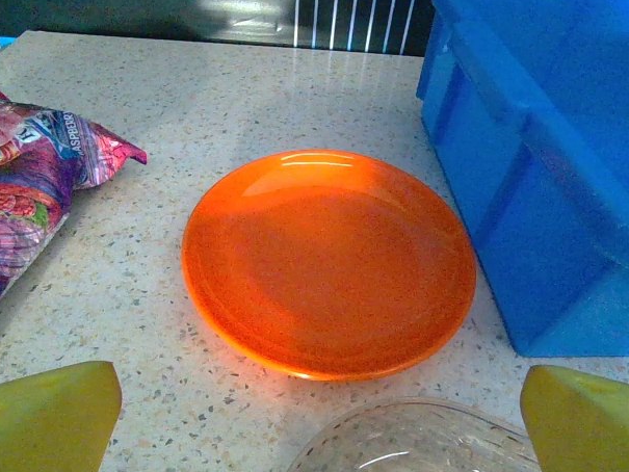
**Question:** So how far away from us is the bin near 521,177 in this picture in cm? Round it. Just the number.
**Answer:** 18

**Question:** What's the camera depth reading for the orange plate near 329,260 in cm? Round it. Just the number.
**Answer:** 22

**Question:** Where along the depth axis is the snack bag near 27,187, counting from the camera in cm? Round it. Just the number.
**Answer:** 19

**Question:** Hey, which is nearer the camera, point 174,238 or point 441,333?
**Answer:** point 441,333

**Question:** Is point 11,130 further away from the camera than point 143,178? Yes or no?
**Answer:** No.

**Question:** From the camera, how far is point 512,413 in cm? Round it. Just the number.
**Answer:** 18

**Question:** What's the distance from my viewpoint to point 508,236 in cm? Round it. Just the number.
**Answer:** 20

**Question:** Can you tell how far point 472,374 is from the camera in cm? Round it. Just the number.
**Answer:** 19

